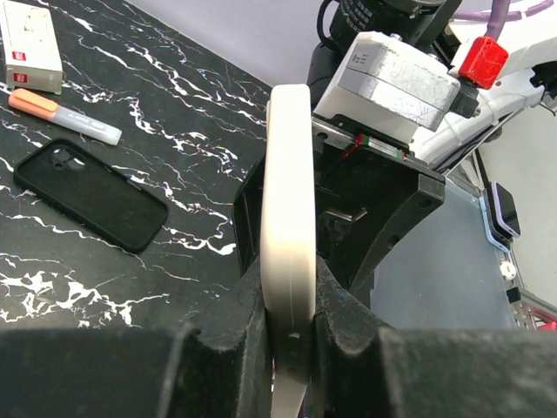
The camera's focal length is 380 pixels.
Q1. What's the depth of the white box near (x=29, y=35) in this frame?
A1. 45.8 cm.

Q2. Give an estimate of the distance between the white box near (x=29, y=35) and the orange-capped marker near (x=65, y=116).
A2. 10.9 cm.

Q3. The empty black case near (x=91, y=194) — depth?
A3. 42.4 cm.

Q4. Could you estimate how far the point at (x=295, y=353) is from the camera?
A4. 9.8 cm.

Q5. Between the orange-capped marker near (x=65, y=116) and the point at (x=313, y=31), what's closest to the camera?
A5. The orange-capped marker near (x=65, y=116).

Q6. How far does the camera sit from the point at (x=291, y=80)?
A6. 74.2 cm.

